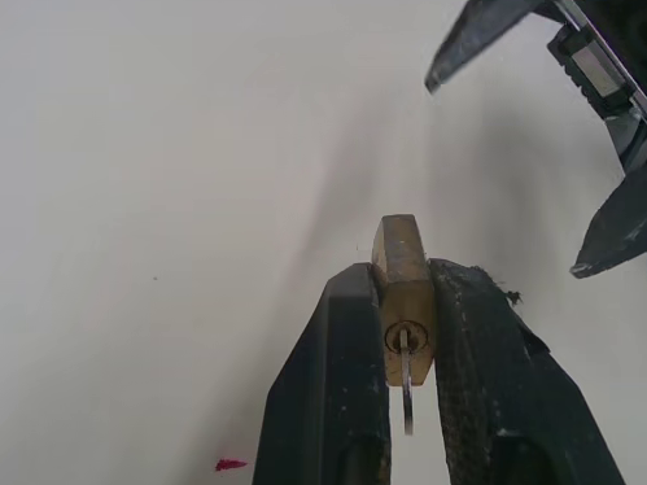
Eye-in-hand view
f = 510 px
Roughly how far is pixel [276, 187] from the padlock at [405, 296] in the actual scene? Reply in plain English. I get 11.7 centimetres.
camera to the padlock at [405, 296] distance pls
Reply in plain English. 9.1 centimetres, roughly.
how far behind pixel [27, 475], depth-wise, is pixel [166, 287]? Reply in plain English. I'd say 4.1 centimetres.
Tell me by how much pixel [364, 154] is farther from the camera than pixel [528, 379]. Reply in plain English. It's 16.7 centimetres farther away.
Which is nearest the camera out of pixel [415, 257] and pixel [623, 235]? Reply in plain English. Pixel [415, 257] is nearer.
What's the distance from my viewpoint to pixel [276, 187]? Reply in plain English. Its depth is about 19.9 centimetres.
